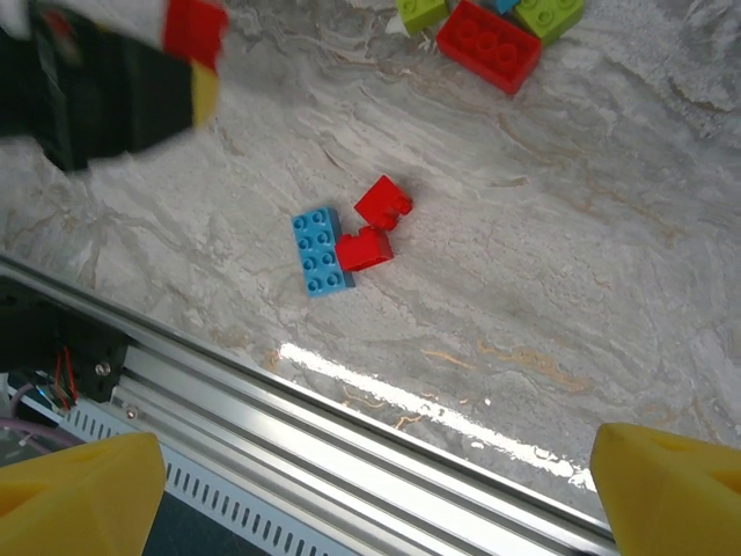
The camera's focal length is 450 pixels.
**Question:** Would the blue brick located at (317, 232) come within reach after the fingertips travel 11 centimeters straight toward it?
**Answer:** Nope.

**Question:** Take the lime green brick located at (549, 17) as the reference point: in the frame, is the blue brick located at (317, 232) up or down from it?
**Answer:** Down.

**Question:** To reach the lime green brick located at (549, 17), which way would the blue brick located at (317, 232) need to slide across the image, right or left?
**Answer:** Right.

